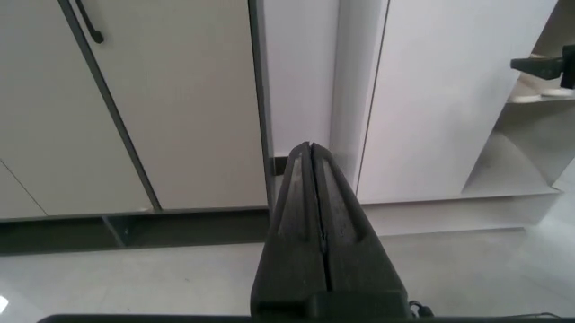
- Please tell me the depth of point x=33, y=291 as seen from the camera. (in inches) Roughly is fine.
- Roughly 25 inches
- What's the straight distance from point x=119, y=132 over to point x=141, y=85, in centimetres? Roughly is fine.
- Roughly 10 centimetres
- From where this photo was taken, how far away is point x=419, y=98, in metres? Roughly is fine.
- Roughly 0.48 metres
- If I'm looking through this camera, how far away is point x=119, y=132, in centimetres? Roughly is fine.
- Roughly 49 centimetres
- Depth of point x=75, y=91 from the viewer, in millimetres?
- Roughly 443 millimetres
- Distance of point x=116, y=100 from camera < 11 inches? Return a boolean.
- False
